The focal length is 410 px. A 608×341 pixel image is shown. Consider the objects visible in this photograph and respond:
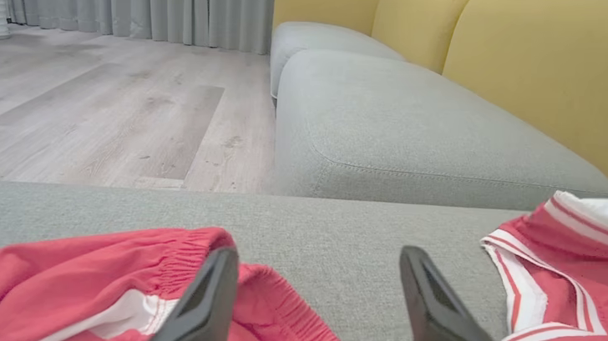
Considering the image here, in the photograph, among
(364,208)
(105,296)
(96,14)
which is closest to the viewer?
(105,296)

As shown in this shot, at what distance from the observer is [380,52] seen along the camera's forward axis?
176.1 cm

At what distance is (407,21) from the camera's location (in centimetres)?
200.4

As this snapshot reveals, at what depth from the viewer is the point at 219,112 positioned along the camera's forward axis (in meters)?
1.843

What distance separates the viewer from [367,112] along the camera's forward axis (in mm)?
749

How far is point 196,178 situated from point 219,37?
99.60 inches

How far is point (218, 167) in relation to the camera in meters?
1.306

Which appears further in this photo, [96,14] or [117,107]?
[96,14]

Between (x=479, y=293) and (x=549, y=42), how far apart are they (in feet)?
3.146

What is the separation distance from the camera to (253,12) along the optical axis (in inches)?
134.71

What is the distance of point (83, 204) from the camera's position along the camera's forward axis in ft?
1.101

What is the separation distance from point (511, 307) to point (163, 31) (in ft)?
11.836

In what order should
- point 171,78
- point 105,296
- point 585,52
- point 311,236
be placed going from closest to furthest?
point 105,296 < point 311,236 < point 585,52 < point 171,78

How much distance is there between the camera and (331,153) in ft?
2.029

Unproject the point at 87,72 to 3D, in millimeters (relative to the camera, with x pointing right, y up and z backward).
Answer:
(-1105, 494, -2184)

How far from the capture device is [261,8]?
341.9 cm

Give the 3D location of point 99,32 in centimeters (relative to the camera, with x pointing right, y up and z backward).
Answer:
(-159.1, 106.8, -337.2)

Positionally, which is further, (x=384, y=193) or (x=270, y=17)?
(x=270, y=17)

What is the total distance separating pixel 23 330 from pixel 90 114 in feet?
5.436

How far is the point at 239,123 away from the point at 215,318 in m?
1.701

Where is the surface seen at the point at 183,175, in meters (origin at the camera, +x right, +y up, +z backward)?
(-0.356, -0.017, -1.229)

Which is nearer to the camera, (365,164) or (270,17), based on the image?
(365,164)

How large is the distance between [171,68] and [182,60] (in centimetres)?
30.7
